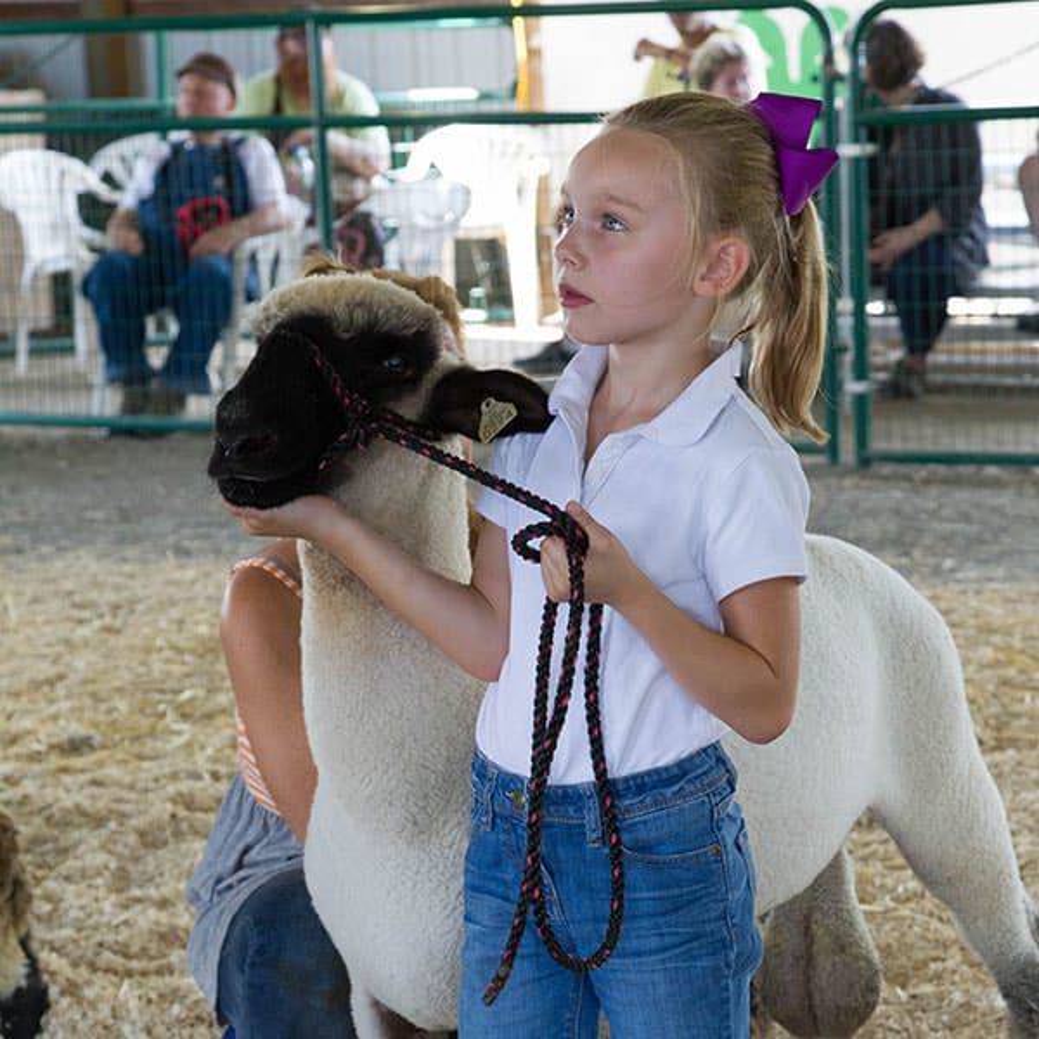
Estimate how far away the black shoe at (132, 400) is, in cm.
823.4
